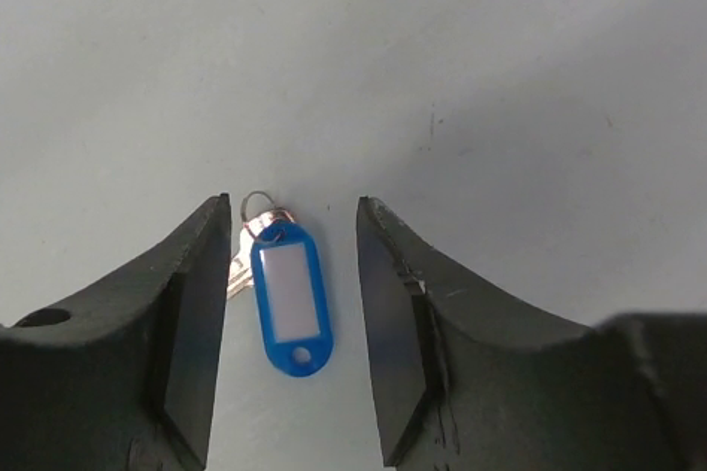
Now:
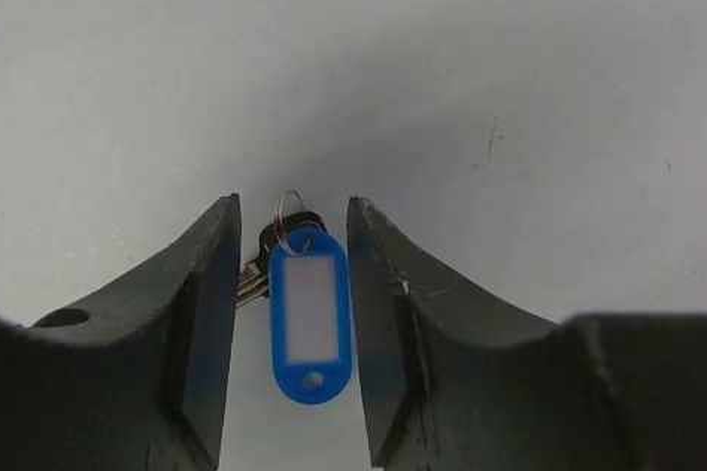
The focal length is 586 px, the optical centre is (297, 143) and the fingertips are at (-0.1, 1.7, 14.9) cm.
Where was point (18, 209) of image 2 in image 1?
[54, 237]
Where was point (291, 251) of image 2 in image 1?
[263, 241]
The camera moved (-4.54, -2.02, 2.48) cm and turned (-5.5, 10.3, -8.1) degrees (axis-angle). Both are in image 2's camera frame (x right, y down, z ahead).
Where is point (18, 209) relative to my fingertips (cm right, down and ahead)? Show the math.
In image 1: (54, 237)
Lens distortion: small
Without the rotation = (54, 237) rotated by (5.5, -10.3, 8.1) degrees = (-86, 140)
Parallax in x = -86 - 18 = -104 px
Pixels from centre = -86 - 297 = -383 px
Depth = (focal length * move right - pixels from centre * move ahead) / parallax = (586 * (-4.54) - (-383) * 2.48) / (-104) = (-2660.44 - (-949.84)) / (-104) = -1710.6 / (-104) = 16.4 cm
Right of the camera = (x - centre x) * depth / focal length = (18 - 297) * 16.4 / 586 = -7.8 cm
Down from the camera = (y - centre y) * depth / focal length = (209 - 143) * 16.4 / 586 = 1.8 cm
Offset = (right, down, depth) - fingertips = (-7.8, 1.8, 16.4) - (-0.1, 1.7, 14.9) = (-7.7, 0.1, 1.5) cm
Between the fingers? no
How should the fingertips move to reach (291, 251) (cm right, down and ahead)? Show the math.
In image 1: (263, 241)
Lens distortion: small
Without the rotation = (263, 241) rotated by (5.5, -10.3, 8.1) degrees = (146, 173)
Parallax in x = 146 - 291 = -145 px
Pixels from centre = 146 - 297 = -151 px
Depth = (focal length * move right - pixels from centre * move ahead) / parallax = (586 * (-4.54) - (-151) * 2.48) / (-145) = (-2660.44 - (-374.48)) / (-145) = -2285.96 / (-145) = 15.8 cm
Right of the camera = (x - centre x) * depth / focal length = (291 - 297) * 15.8 / 586 = -0.2 cm
Down from the camera = (y - centre y) * depth / focal length = (251 - 143) * 15.8 / 586 = 2.9 cm
Offset = (right, down, depth) - fingertips = (-0.2, 2.9, 15.8) - (-0.1, 1.7, 14.9) = (-0.1, 1.2, 0.9) cm
Between the fingers? maybe
